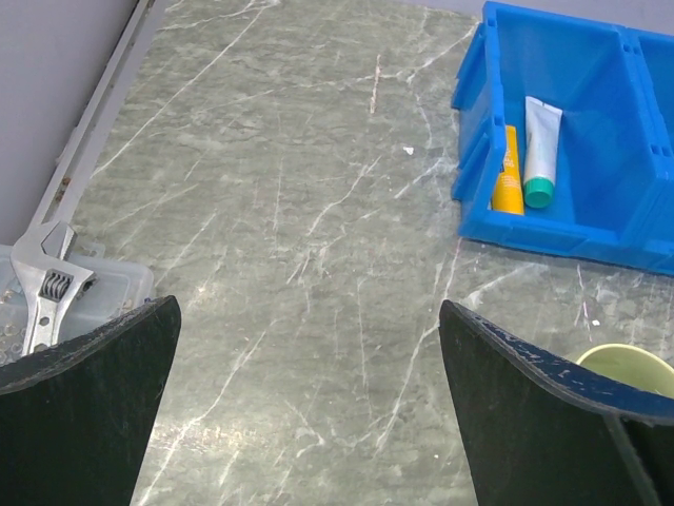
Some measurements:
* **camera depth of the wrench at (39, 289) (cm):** 33.2
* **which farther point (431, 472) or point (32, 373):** point (431, 472)
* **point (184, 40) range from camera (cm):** 55.5
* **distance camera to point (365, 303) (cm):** 42.1
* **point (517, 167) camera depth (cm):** 49.1
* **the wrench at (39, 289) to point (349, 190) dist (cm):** 29.2
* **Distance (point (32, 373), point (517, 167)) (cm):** 49.3
